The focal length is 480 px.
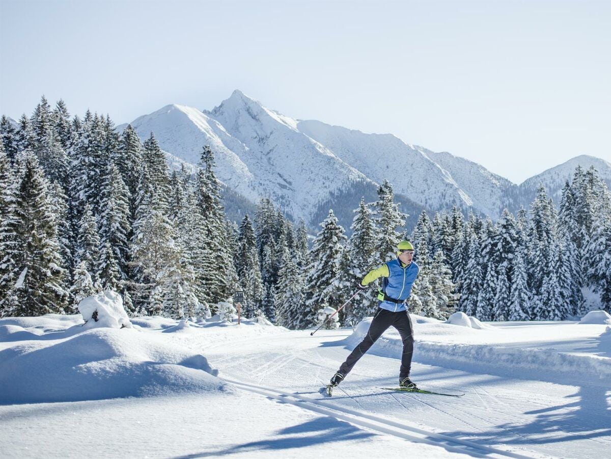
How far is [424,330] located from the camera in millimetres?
14961

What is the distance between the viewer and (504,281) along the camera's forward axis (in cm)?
4897

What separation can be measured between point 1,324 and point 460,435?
1372 cm

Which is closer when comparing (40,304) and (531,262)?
(40,304)

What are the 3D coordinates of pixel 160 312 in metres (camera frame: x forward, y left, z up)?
(34.38, 10.38, -5.93)

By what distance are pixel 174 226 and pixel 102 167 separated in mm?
11505

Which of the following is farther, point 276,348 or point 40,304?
point 40,304

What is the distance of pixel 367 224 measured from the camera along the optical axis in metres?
37.2

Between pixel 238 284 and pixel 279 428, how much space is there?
5063cm

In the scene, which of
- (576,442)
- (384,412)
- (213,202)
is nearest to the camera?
(576,442)

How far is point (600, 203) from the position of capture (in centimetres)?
5484

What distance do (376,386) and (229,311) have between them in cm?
2579

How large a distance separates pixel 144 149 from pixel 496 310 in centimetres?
4094

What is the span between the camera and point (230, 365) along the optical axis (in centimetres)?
995

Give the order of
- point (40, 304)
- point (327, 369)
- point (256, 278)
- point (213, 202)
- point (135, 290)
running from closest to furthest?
point (327, 369) → point (40, 304) → point (135, 290) → point (213, 202) → point (256, 278)

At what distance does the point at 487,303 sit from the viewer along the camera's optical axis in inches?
1949

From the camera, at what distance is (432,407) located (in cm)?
643

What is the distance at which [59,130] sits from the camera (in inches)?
2975

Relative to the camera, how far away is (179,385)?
6.61 m

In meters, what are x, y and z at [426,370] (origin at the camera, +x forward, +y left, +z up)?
(9.62, -2.43, -2.81)

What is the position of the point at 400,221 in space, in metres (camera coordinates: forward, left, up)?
(36.12, -7.19, 0.63)

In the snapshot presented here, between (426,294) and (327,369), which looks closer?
(327,369)

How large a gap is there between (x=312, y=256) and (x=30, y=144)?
4690 cm
